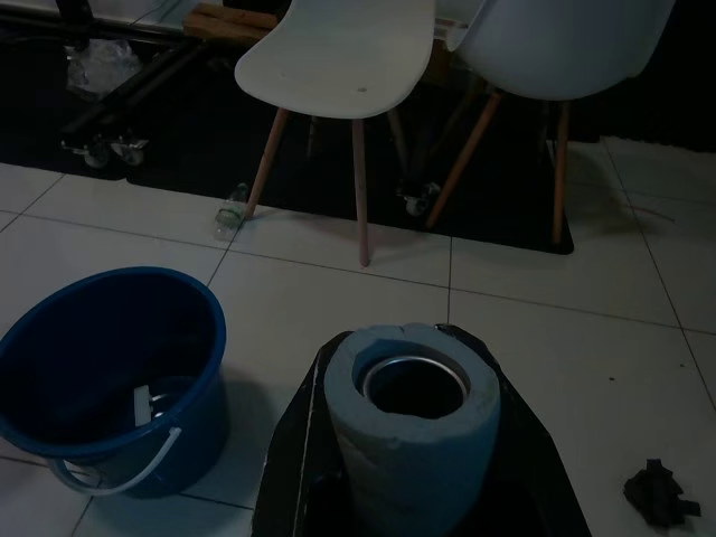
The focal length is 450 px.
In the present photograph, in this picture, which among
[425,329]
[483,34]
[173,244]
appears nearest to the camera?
[425,329]

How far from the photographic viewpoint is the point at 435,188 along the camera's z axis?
1.278 meters

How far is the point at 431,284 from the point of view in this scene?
1.136 metres

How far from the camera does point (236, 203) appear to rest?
124.6 cm

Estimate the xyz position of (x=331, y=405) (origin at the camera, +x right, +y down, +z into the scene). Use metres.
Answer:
(-0.004, 0.022, 0.072)

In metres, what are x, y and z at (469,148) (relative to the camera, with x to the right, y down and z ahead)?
(0.290, -0.303, 1.165)

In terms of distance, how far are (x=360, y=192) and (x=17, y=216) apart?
918mm

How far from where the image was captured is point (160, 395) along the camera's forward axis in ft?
2.916

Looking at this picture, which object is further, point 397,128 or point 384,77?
point 397,128

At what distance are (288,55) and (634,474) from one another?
1129mm

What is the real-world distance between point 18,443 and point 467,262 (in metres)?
0.979

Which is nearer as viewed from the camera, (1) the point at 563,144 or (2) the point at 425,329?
(2) the point at 425,329

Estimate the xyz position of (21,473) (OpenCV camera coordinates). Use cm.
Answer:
(-57.2, 35.4, 78.7)

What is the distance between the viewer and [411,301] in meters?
1.094

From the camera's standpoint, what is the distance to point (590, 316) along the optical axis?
3.612 feet

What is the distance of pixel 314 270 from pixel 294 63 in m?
0.487

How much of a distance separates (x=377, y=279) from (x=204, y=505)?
60.6cm

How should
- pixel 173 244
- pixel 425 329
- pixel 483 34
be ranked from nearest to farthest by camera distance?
pixel 425 329
pixel 483 34
pixel 173 244

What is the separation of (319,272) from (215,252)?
273mm

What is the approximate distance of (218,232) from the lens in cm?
121.5

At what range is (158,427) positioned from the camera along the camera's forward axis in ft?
1.886

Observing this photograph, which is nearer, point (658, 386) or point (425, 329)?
point (425, 329)

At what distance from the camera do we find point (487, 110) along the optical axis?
1.120m
